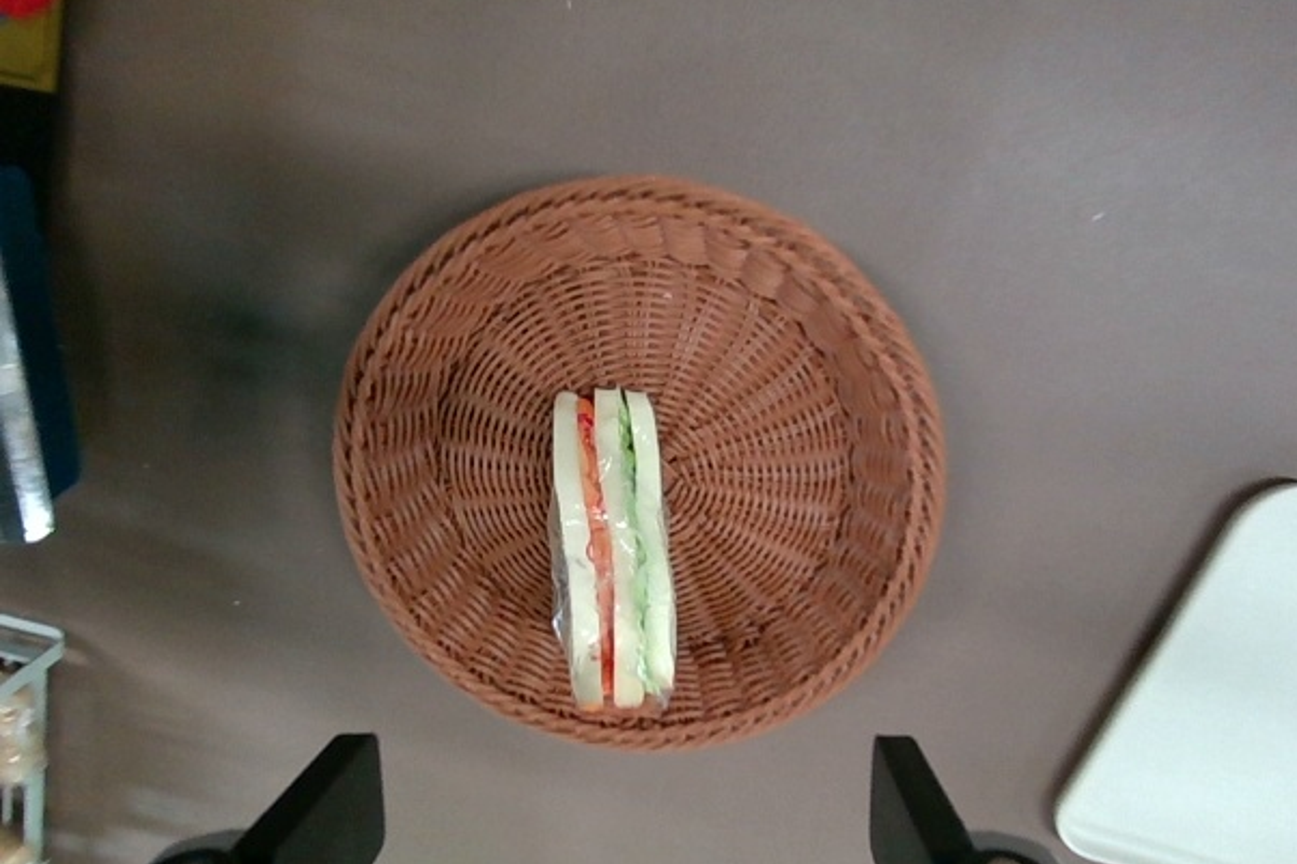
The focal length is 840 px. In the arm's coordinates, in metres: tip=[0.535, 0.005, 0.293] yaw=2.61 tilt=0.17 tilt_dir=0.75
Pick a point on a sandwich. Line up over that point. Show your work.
Sandwich: pixel (610, 559)
Spot straight below the gripper: (694, 404)
Gap right in the image ≈ -0.034 m
Gap up in the image ≈ -0.054 m
Image right, in the arm's axes = (cos(yaw), sin(yaw)) = (cos(2.61), sin(2.61)) = (-0.862, 0.507)
Image up, in the arm's axes = (-sin(yaw), cos(yaw)) = (-0.507, -0.862)
Move = gap right × image right + gap up × image up = -0.034 × (-0.862, 0.507) + (-0.054) × (-0.507, -0.862) = (0.057, 0.029) m
New position = tip + move = (0.535, 0.005) + (0.057, 0.029) = (0.592, 0.034) m
Distance to move = √(0.057² + 0.029²) = 0.064 m
Already lined up (within 0.02 m)? 0.064 ≥ 0.02, so no
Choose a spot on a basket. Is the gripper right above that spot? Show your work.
Basket: pixel (673, 289)
Spot straight below the gripper: (694, 404)
Gap right in the image ≈ -0.010 m
Gap up in the image ≈ 0.056 m
Image right, in the arm's axes = (cos(yaw), sin(yaw)) = (cos(2.61), sin(2.61)) = (-0.862, 0.507)
Image up, in the arm's axes = (-sin(yaw), cos(yaw)) = (-0.507, -0.862)
Move = gap right × image right + gap up × image up = -0.010 × (-0.862, 0.507) + 0.056 × (-0.507, -0.862) = (-0.020, -0.053) m
New position = tip + move = (0.535, 0.005) + (-0.020, -0.053) = (0.515, -0.048) m
Distance to move = √((-0.020)² + (-0.053)²) = 0.057 m
Lined up (within 0.02 m)? 0.057 ≥ 0.02, so no
